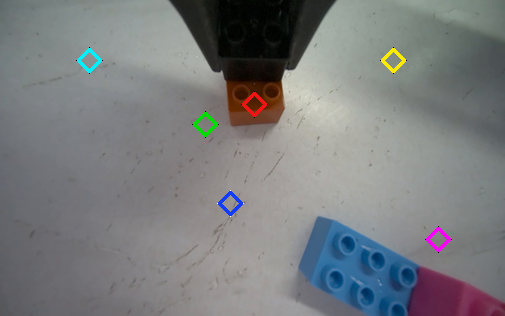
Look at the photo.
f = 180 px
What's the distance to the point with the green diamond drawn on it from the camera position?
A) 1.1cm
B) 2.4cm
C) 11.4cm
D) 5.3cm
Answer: C
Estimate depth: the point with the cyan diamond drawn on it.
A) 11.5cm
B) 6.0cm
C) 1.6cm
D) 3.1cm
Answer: A
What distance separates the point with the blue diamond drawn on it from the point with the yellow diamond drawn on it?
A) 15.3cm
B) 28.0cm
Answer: A
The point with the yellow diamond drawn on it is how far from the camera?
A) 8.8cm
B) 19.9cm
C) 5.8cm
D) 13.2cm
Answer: D
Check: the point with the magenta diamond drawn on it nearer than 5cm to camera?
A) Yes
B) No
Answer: B
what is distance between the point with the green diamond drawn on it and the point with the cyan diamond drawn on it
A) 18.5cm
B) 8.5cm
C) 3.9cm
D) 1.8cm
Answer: B
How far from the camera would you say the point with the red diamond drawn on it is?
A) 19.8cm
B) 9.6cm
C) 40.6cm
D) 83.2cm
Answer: B
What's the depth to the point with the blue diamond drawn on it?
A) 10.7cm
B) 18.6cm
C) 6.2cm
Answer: A
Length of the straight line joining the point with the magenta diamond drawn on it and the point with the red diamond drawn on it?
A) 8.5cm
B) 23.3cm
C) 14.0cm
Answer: C
